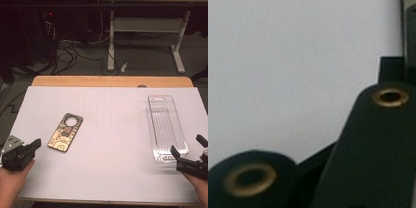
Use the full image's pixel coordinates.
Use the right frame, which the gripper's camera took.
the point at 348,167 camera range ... 6.4 cm
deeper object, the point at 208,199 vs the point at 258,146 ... The point at 258,146
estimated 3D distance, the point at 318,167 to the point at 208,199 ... 1.8 cm
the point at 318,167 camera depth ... 7.5 cm
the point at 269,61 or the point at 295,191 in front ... The point at 295,191
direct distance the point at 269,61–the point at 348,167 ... 13.7 cm
